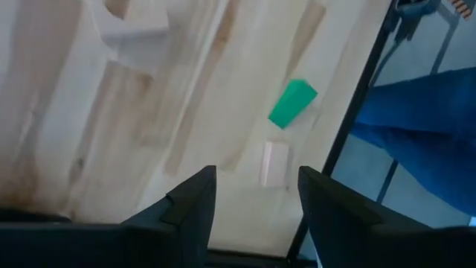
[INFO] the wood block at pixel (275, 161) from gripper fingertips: 0.240 m
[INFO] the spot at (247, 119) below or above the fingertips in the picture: Above
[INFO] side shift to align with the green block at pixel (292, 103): Right by 0.059 m
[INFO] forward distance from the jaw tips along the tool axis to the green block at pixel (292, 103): 0.215 m
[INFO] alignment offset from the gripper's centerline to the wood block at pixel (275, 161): Right by 0.040 m, down by 0.097 m
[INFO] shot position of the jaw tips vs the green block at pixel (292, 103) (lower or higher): Lower
